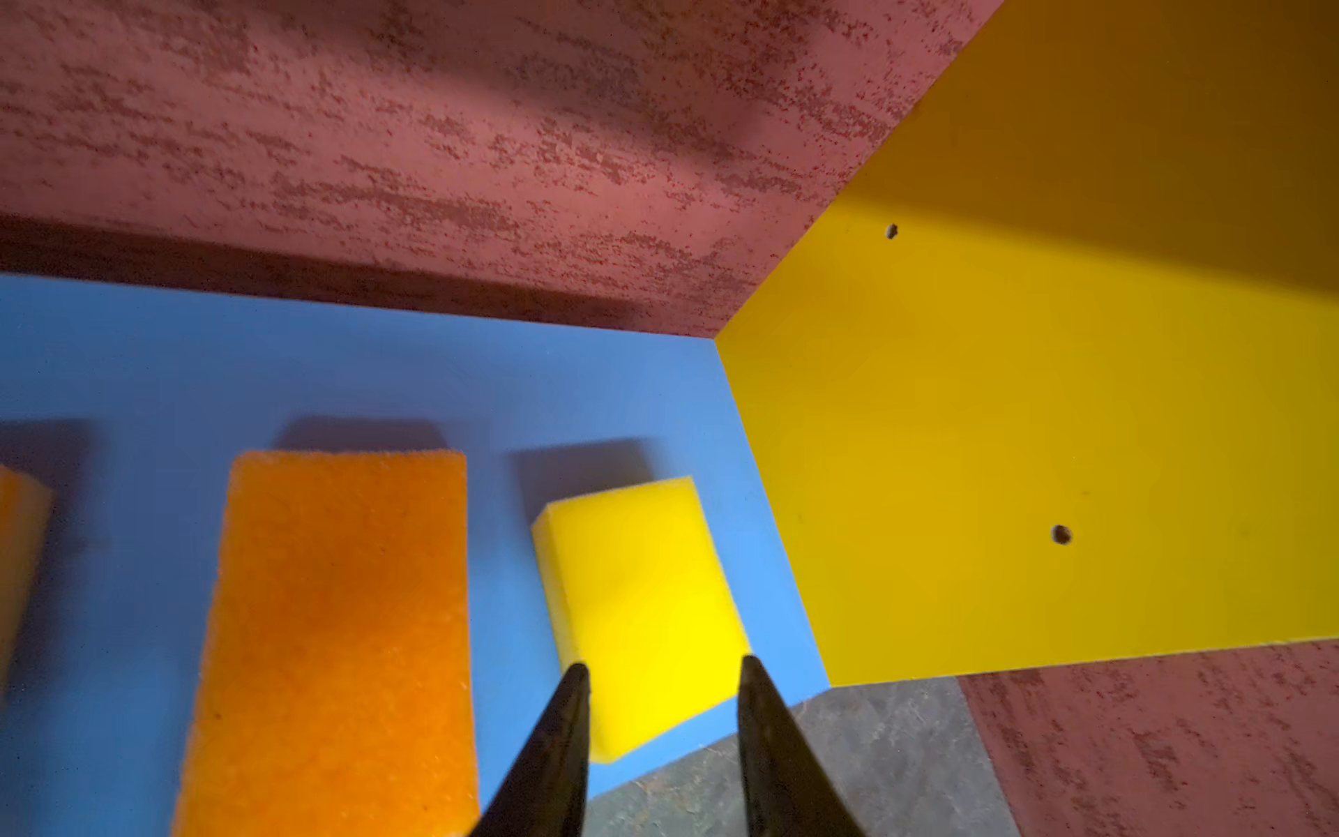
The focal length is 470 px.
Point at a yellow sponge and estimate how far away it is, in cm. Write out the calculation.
Position in the image: (644, 614)
Endpoints: (556, 639), (727, 585)
Span in the image = √((727 − 556)² + (639 − 585)²) = 179 px
Real span ≈ 7.2 cm
Distance from the camera = focal length × real span ÷ span in the image = 470 × 7.2 ÷ 179 = 18.9 cm
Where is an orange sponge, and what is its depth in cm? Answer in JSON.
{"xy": [332, 734], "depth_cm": 13.2}
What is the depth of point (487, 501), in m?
0.199
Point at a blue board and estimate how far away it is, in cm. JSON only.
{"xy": [146, 381], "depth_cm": 16.4}
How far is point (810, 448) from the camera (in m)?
0.247
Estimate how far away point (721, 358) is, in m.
0.310
